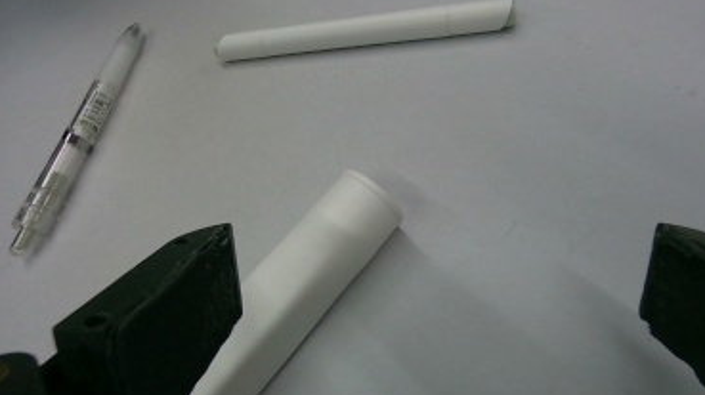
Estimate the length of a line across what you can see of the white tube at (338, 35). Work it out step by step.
Actual size ≈ 14.1 cm
Opposite edges: (216, 51), (512, 13)
Apparent size = √((512 − 216)² + (51 − 13)²) = 298 px
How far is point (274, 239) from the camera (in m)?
0.147
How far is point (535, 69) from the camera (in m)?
0.164
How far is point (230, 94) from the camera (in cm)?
19.8
